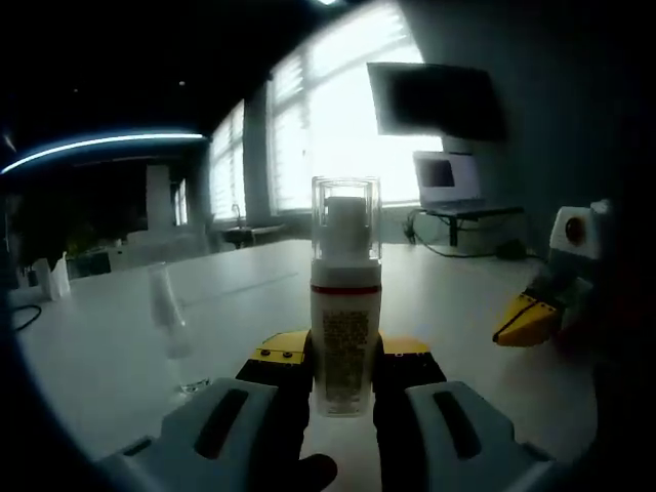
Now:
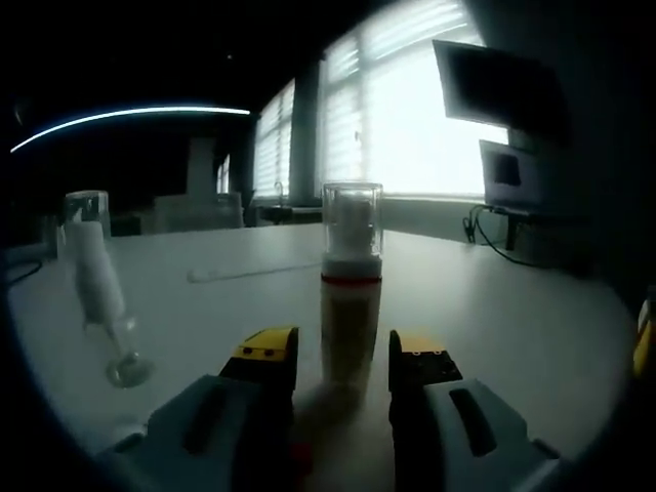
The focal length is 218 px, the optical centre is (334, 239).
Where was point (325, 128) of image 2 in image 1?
[275, 148]
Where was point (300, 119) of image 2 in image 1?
[251, 140]
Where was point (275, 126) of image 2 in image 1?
[227, 149]
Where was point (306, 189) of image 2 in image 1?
[262, 208]
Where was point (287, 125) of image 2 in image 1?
[239, 147]
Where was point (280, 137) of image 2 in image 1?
[232, 159]
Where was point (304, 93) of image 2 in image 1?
[254, 114]
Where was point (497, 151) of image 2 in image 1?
[431, 158]
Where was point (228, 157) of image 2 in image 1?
[183, 182]
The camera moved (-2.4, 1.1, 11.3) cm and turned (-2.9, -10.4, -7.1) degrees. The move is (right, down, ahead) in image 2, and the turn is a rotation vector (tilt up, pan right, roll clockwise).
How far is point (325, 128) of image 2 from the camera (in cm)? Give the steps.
Match in image 1: (275, 148)
Lens distortion: too large to triangulate
Estimated depth ≈ 206.0 cm
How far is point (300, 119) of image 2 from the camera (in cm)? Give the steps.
Match in image 1: (251, 140)
Lens distortion: too large to triangulate
Estimated depth ≈ 239.9 cm
